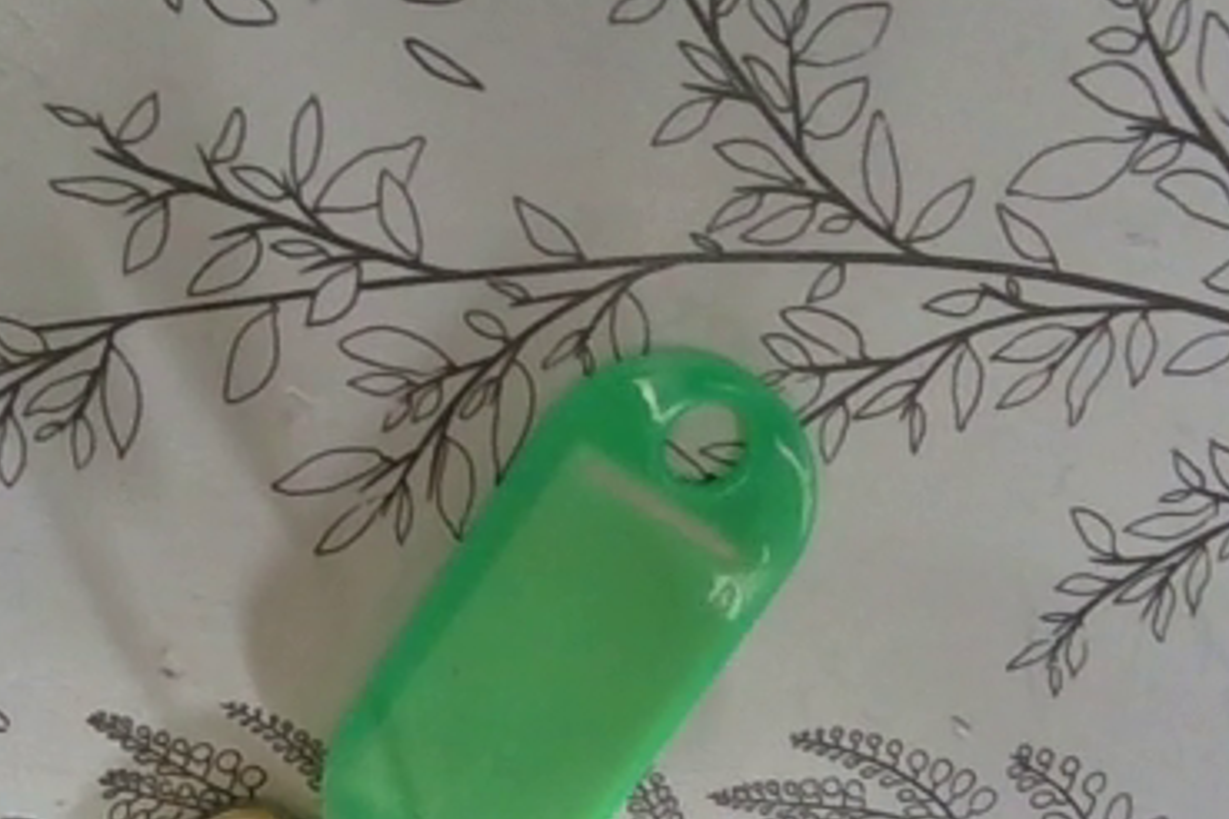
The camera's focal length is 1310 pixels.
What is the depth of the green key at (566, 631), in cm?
10.5
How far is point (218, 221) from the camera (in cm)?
8.9
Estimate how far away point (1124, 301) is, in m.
0.094
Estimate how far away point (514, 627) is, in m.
0.097
